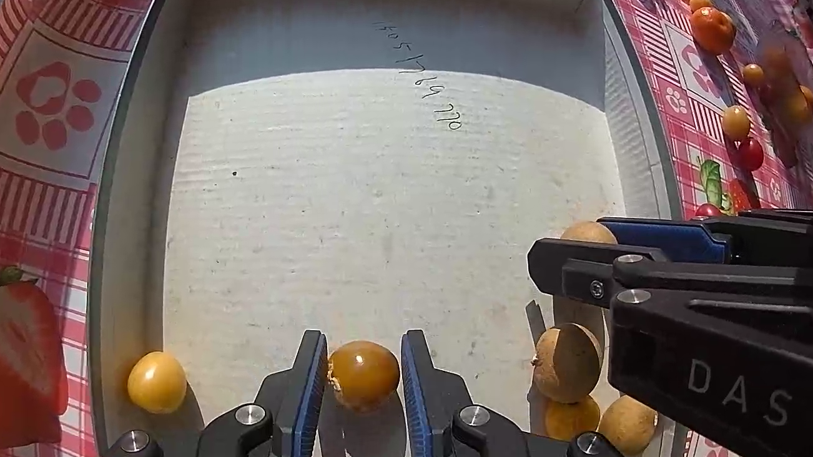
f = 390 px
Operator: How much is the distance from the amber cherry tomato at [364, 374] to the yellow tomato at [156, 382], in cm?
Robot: 6.8 centimeters
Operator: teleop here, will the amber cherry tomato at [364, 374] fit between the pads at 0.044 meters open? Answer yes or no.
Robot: Yes
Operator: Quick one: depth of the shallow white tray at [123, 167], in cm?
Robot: 11.3 centimeters
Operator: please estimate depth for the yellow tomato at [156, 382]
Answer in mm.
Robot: 106 millimeters
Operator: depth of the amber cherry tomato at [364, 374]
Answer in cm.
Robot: 10.9 centimeters
